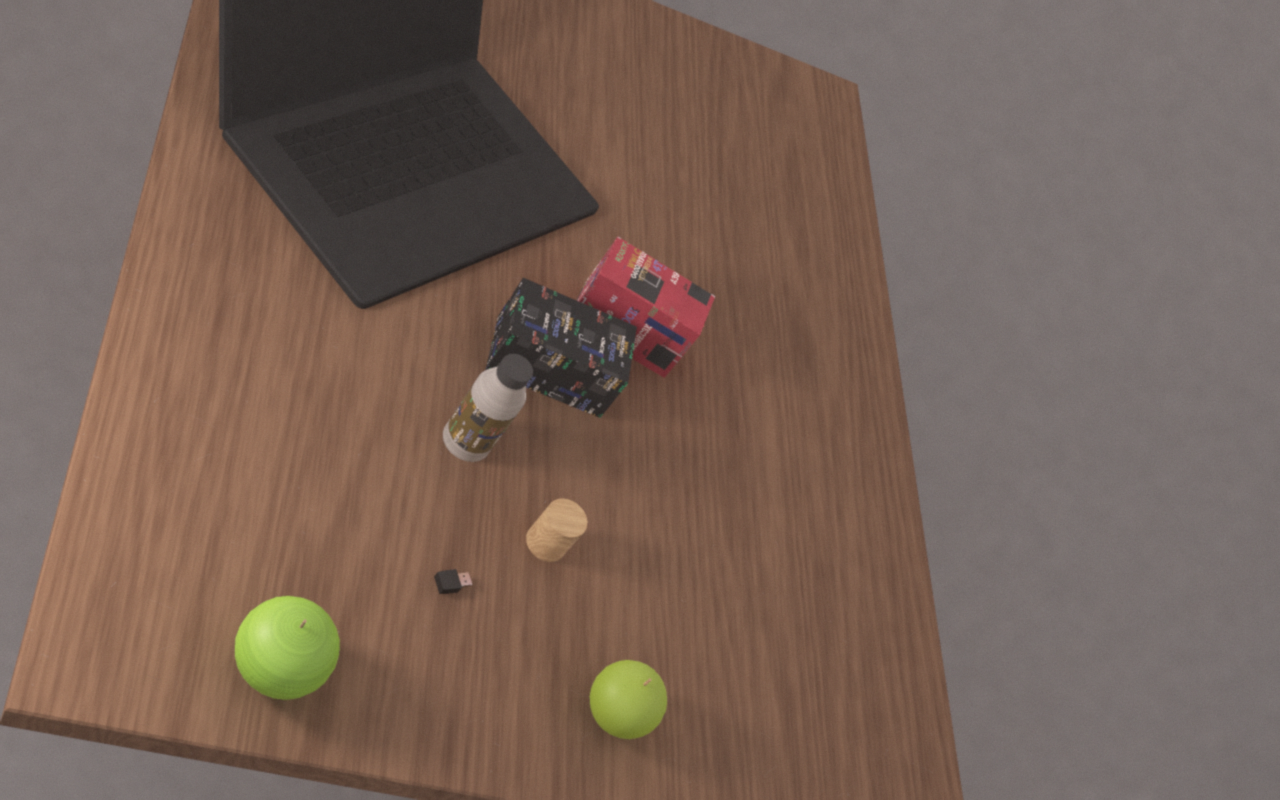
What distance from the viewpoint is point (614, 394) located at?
1485mm

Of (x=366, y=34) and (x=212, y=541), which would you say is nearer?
(x=212, y=541)

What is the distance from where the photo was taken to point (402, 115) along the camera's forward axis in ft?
5.283

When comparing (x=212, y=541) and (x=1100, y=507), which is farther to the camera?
(x=1100, y=507)

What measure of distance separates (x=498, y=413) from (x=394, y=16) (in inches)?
19.59

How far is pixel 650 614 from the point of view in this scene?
1.407 metres

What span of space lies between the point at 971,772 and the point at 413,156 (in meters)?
1.340

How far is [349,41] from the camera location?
1.555 m

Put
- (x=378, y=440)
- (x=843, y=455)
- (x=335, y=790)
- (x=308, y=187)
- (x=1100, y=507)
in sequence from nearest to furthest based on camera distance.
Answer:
(x=378, y=440) < (x=308, y=187) < (x=843, y=455) < (x=335, y=790) < (x=1100, y=507)

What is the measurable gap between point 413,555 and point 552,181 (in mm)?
519

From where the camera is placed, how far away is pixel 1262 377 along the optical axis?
3.365 m

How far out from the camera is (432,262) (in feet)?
4.962

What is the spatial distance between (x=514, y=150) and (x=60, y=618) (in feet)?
2.438

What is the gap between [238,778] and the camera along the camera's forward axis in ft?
5.868

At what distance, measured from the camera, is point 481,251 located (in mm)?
1553

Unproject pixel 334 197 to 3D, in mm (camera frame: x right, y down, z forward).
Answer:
(-304, -202, 1499)

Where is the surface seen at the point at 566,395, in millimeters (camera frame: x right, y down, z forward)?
(-73, -4, 1494)
